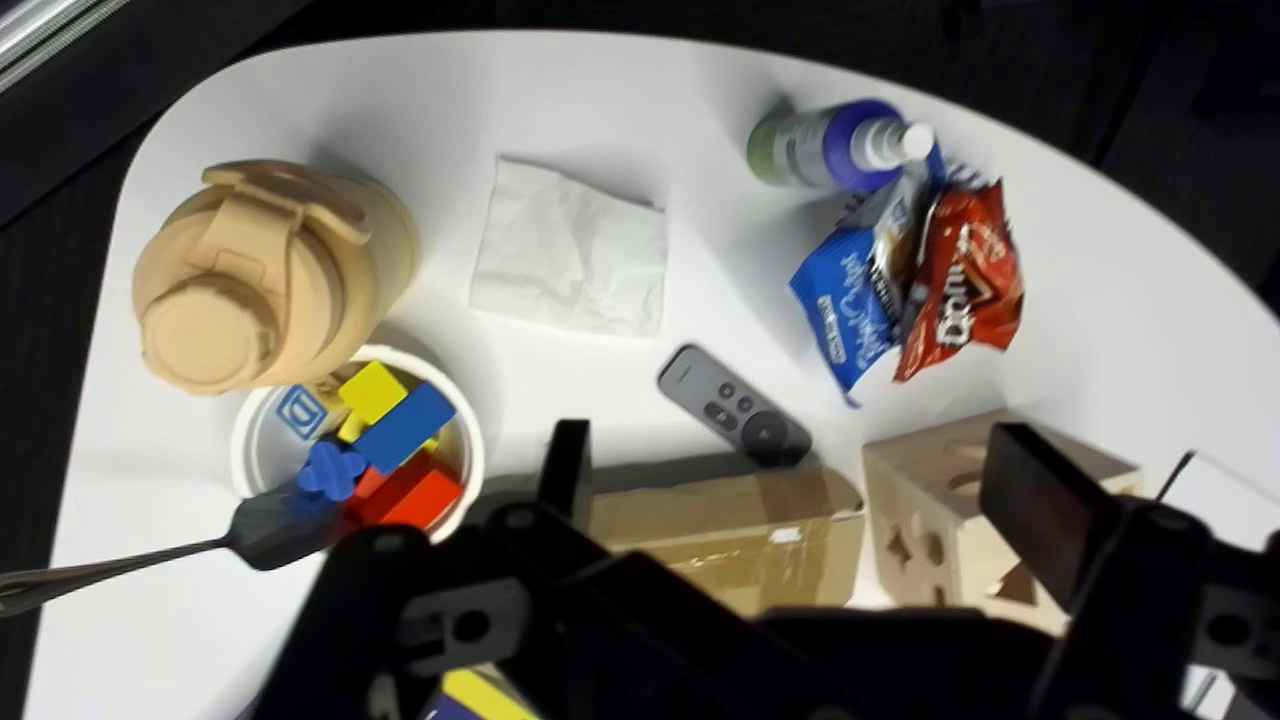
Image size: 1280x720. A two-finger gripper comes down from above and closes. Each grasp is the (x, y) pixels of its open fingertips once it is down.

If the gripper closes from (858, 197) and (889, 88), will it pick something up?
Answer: Yes

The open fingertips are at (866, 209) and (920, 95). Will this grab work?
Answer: Yes

